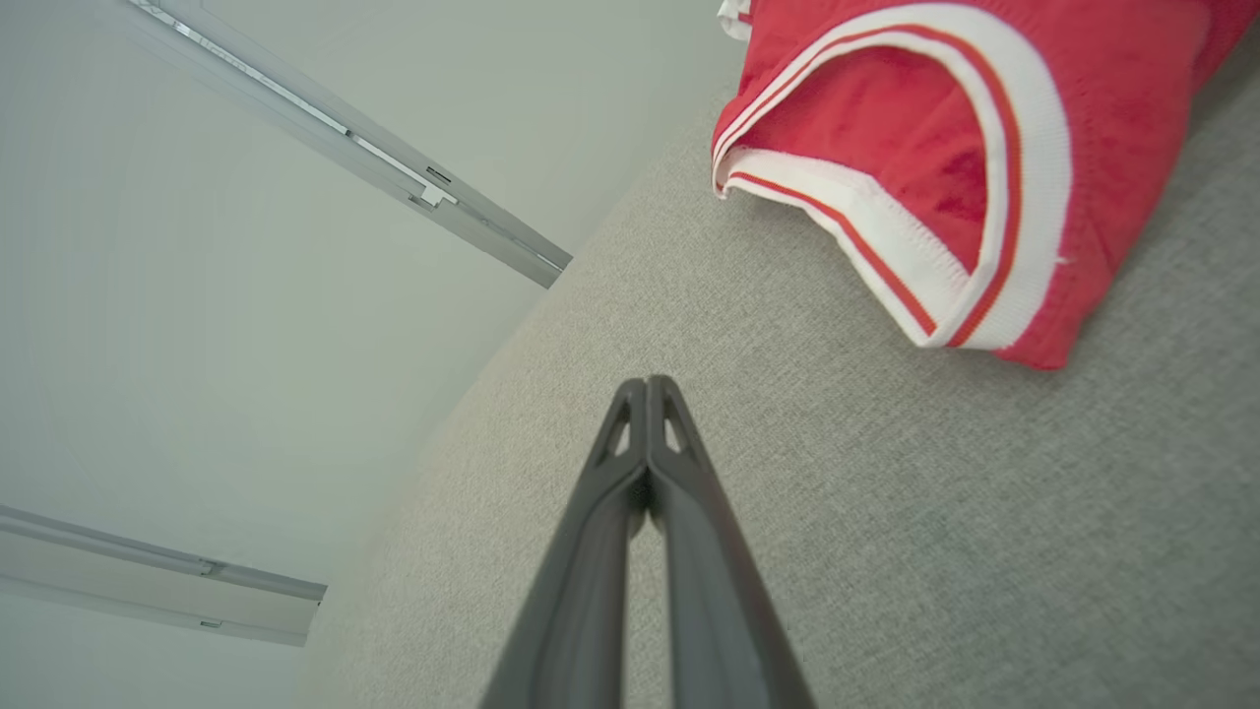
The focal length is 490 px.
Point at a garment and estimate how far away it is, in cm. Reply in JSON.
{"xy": [965, 126], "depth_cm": 13.1}
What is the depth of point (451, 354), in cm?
85.5
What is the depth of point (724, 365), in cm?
21.4
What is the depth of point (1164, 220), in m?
0.121
